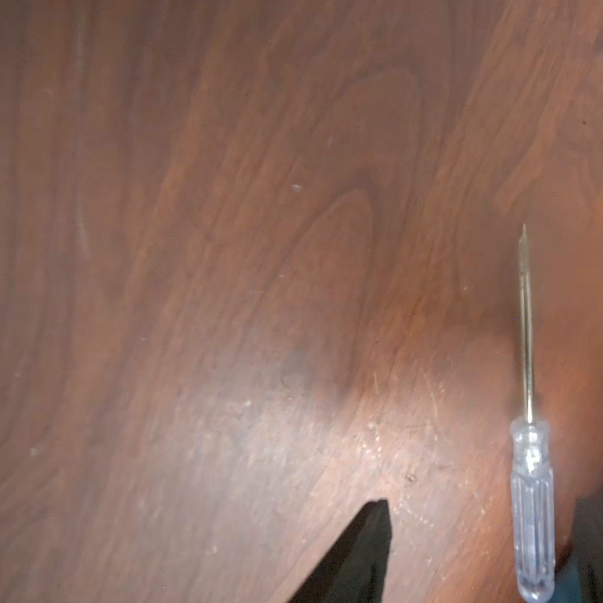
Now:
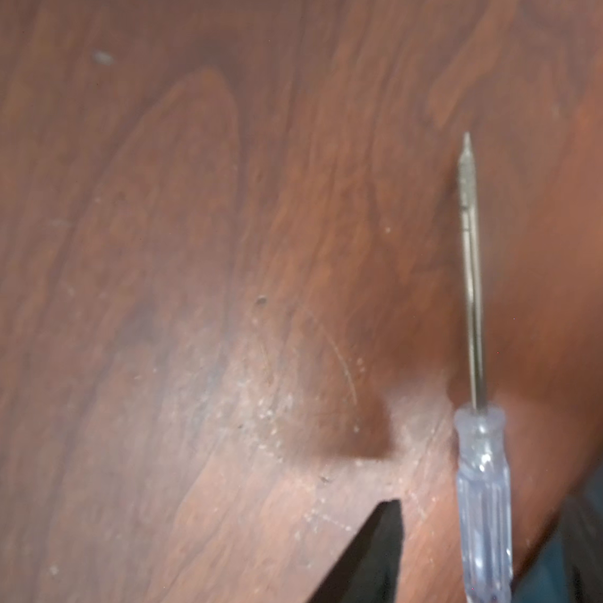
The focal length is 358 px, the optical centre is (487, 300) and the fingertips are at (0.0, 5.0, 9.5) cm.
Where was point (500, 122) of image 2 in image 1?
[543, 211]
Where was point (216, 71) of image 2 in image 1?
[362, 190]
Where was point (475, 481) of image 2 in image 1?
[528, 478]
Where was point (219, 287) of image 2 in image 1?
[350, 333]
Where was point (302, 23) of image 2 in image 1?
[417, 157]
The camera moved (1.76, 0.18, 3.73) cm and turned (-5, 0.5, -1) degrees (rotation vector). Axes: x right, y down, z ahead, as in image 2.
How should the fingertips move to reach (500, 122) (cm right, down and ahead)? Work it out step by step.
In image 1: (543, 211)
Lens distortion: small
Without the rotation = (543, 211) rotated by (5, -0.5, 1) degrees = (543, 178)
Shift in y = 178 - 122 = 56 px
Pixels from centre = 178 - 300 = -122 px
Depth = (focal length × move down - pixels from centre × move ahead) / shift = (358 × 0.18 - (-122) × 3.73) / 56 = (64.44 - (-455.06)) / 56 = 519.5 / 56 = 9.3 cm
Right of the camera ≈ 0.3 cm
Down from the camera ≈ -4.3 cm
Offset = (right, down, depth) - fingertips = (0.3, -4.3, 9.3) - (0.0, 5.0, 9.5) = (0.3, -9.3, -0.2) cm
Between the fingers? no
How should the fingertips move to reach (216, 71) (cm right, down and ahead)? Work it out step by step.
In image 1: (362, 190)
Lens distortion: small
Without the rotation = (362, 190) rotated by (5, -0.5, 1) degrees = (357, 152)
Shift in x = 357 - 216 = 141 px
Pixels from centre = 357 - 487 = -130 px
Depth = (focal length × move right - pixels from centre × move ahead) / shift = (358 × 1.76 - (-130) × 3.73) / 141 = (630.08 - (-484.9)) / 141 = 1114.98 / 141 = 7.9 cm
Right of the camera ≈ -6.0 cm
Down from the camera ≈ -4.8 cm
Offset = (right, down, depth) - fingertips = (-6.0, -4.8, 7.9) - (0.0, 5.0, 9.5) = (-6.0, -9.8, -1.6) cm
Between the fingers? no
